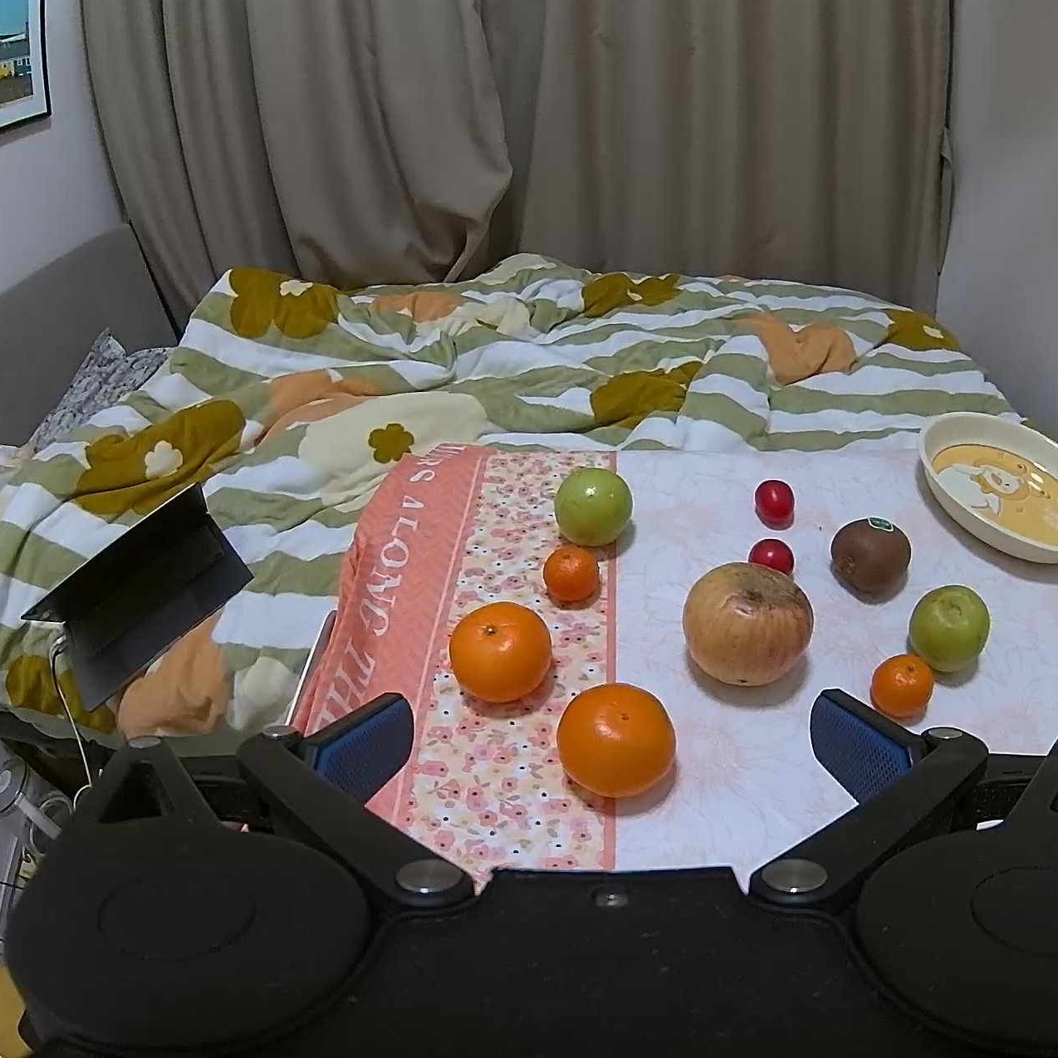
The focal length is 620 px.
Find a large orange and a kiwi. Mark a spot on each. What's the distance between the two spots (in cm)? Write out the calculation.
Large orange: at (500, 651), depth: about 32.8 cm
Kiwi: at (869, 553), depth: about 38.7 cm
Difference in the image plane: about 23.6 cm
Depth difference = 38.7 - 32.8 = 5.9 cm
Total distance = sqrt(difference in the image plane^2 + depth difference^2) = sqrt(23.6^2 + 5.9^2) = 24.3 cm
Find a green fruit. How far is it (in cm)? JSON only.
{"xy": [947, 624], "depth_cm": 33.2}
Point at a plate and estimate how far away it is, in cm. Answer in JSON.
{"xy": [1012, 486], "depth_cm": 48.8}
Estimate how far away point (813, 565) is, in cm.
42.6
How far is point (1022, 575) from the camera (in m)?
0.413
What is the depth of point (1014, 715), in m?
0.325
